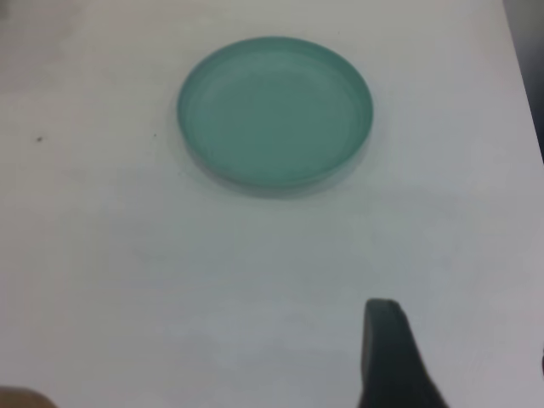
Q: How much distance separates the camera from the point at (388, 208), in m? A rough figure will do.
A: 0.50 meters
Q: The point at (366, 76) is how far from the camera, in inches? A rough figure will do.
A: 23 inches
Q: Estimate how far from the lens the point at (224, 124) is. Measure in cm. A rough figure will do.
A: 54 centimeters
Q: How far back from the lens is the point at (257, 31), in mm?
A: 620 millimeters
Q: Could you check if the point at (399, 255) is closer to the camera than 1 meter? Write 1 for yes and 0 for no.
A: 1
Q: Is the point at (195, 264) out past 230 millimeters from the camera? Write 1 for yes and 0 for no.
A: 1
